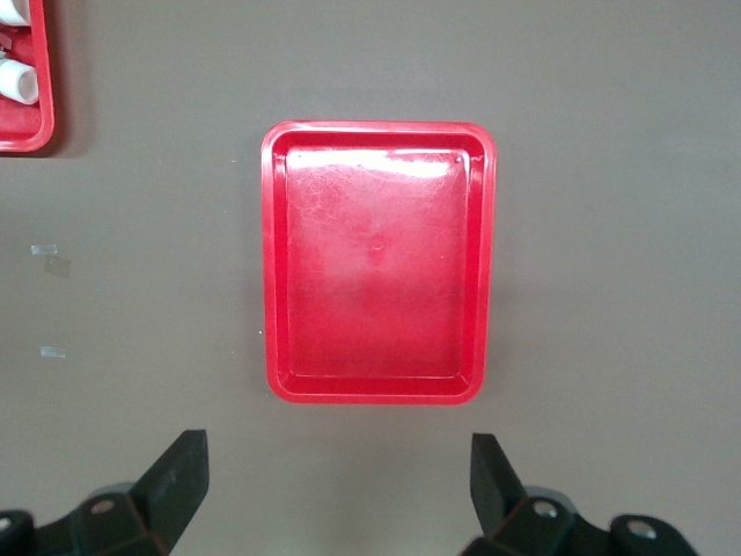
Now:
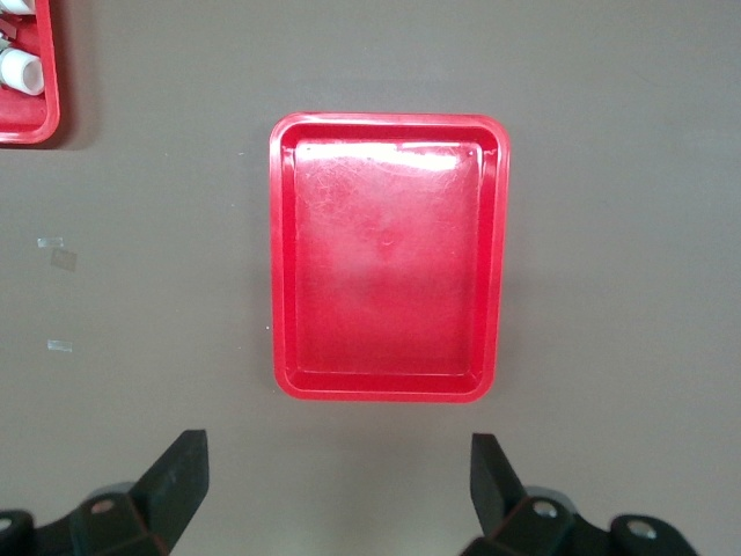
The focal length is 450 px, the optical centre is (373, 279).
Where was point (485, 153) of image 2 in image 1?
[472, 159]
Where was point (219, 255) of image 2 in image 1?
[212, 261]
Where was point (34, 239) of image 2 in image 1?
[27, 246]
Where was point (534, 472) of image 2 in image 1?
[530, 472]
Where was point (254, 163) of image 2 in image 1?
[246, 171]
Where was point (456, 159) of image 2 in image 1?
[444, 165]
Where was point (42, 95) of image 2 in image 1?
[36, 104]
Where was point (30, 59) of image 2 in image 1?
[25, 69]
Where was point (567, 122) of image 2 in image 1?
[552, 129]
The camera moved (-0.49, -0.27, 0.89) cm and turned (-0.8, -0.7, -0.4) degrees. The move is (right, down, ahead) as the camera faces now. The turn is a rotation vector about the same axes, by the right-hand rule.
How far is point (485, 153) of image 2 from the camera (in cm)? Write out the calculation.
Same point in image 1: (472, 159)
Lens distortion: small
Without the rotation = (472, 159) rotated by (0.8, 0.7, 0.4) degrees = (479, 153)
Parallax in x = 479 - 485 = -6 px, too small to triangulate
Estimated depth ≈ 51.2 cm
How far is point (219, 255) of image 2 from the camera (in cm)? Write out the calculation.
Same point in image 1: (212, 261)
Lens distortion: small
Without the rotation = (212, 261) rotated by (0.8, 0.7, 0.4) degrees = (218, 254)
Parallax in x = 218 - 219 = -1 px, too small to triangulate
Estimated depth ≈ 54.4 cm
